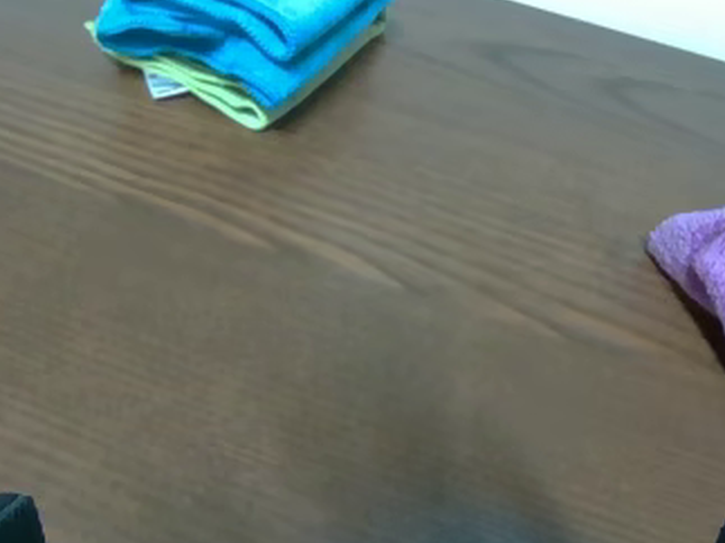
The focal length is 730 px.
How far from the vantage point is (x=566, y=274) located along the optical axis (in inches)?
13.77

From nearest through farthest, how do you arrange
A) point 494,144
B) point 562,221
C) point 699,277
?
point 699,277
point 562,221
point 494,144

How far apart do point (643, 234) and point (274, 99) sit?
0.667 ft

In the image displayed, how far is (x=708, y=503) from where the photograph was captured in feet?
0.882

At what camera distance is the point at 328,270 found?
32.4 centimetres

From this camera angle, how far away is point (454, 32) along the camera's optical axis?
0.516 meters

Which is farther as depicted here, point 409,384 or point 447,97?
point 447,97

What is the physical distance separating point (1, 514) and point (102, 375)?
0.188 metres

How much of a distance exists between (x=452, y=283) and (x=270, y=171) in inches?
4.31

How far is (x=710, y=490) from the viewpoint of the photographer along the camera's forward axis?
0.273m

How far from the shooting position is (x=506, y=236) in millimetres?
362

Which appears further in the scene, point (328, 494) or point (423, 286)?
point (423, 286)

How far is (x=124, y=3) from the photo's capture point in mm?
353

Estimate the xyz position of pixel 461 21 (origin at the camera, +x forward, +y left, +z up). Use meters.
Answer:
(0.530, -0.072, 0.182)

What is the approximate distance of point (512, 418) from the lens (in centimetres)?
28.2

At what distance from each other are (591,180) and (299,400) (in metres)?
0.229

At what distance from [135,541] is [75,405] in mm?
57

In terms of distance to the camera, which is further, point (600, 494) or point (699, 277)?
point (699, 277)

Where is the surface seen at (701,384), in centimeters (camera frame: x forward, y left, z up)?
(31.2, -14.7, -4.9)

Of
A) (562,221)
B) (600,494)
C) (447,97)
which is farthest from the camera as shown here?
(447,97)

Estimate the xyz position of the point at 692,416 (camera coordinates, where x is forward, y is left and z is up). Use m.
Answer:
(0.298, -0.137, -0.060)

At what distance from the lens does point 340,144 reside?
1.293ft

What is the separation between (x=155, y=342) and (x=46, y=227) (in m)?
0.080
